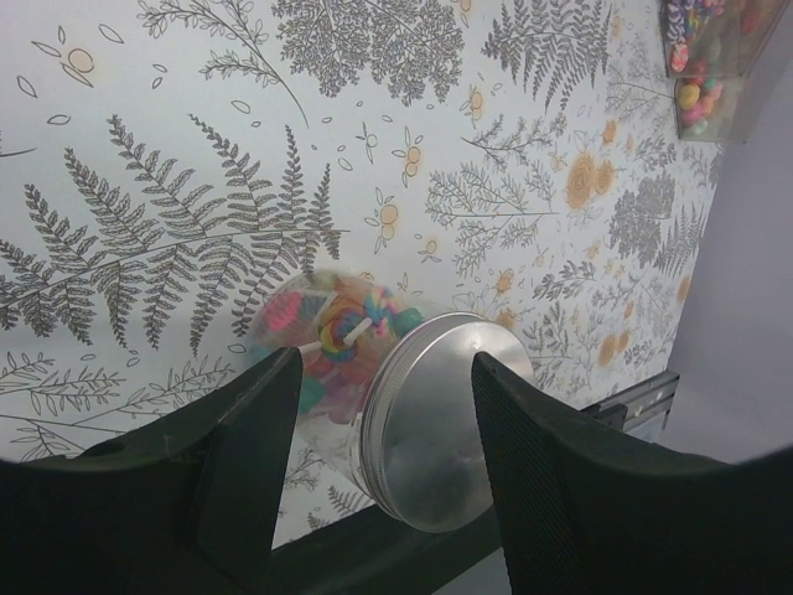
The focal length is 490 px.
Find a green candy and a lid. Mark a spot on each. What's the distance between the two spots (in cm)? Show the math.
Green candy: at (315, 396), depth ≈ 21.3 cm
Lid: at (425, 471), depth ≈ 17.7 cm
Difference in the image plane ≈ 5.0 cm
Depth difference = 21.3 - 17.7 = 3.6 cm
Total distance = √(difference in the image plane² + depth difference²) = √(5.0² + 3.6²) = 6.2 cm
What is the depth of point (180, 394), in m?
0.219
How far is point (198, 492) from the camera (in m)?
0.074
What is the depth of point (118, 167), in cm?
17.9
